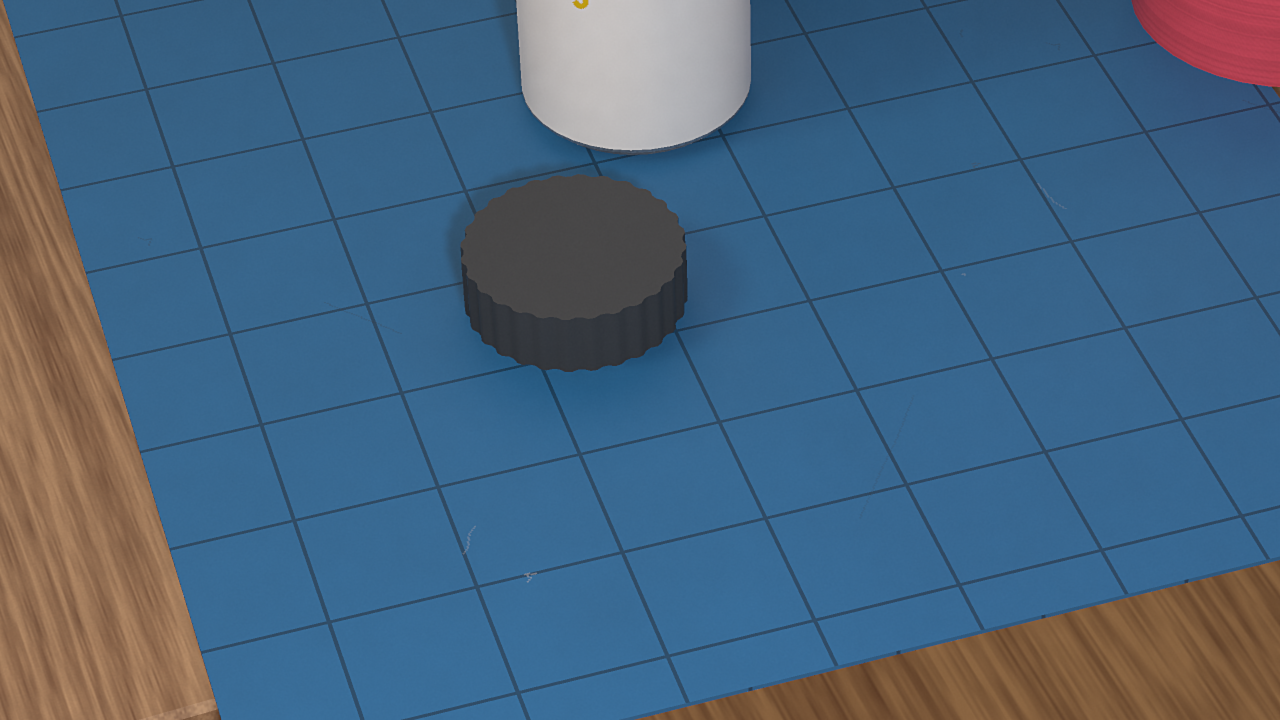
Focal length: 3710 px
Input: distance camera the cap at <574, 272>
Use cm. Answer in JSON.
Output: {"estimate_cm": 99}
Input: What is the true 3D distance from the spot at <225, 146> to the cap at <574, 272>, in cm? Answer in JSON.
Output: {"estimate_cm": 13}
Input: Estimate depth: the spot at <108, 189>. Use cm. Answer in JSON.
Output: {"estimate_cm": 105}
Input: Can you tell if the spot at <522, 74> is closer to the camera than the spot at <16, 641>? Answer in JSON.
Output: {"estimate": false}
